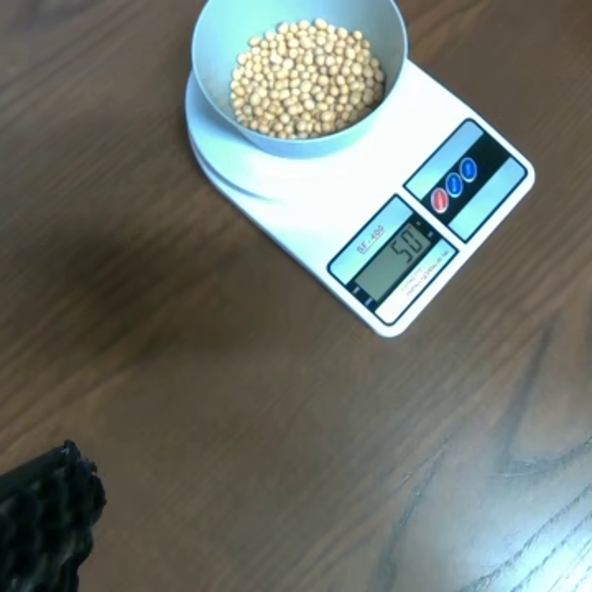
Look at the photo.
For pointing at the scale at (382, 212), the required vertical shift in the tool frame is down.
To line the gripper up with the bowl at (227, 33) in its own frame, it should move 0.07 meters left and 0.07 meters up.
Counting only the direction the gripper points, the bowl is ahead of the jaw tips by 0.29 meters.
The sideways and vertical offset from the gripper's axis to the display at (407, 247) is 0.04 meters right and 0.05 meters down.
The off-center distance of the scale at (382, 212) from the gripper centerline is 0.02 meters right.
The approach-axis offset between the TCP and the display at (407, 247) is 0.25 meters.
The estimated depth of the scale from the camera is 0.34 meters.
